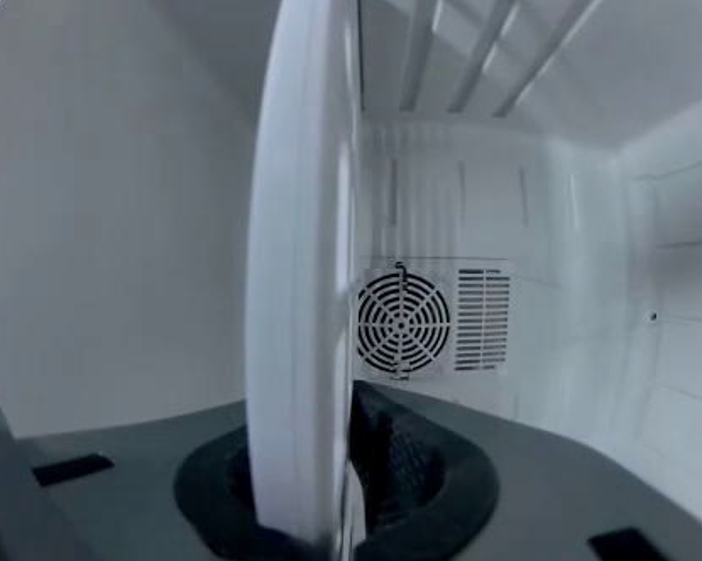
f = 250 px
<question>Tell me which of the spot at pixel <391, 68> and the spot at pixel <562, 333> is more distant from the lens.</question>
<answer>The spot at pixel <562, 333>, it's more distant.</answer>
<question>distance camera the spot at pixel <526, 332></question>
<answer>Depth: 21.1 centimeters.</answer>
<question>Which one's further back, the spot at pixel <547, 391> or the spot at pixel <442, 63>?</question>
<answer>The spot at pixel <547, 391> is farther.</answer>
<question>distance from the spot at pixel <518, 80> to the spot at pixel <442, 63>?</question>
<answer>Close to 6.0 centimeters.</answer>
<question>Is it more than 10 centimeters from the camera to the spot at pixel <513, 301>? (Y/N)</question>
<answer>Y</answer>
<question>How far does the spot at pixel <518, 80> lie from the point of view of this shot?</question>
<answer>Its depth is about 13.1 centimeters.</answer>
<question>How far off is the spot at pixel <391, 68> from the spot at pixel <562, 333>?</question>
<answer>It's about 27.5 centimeters.</answer>
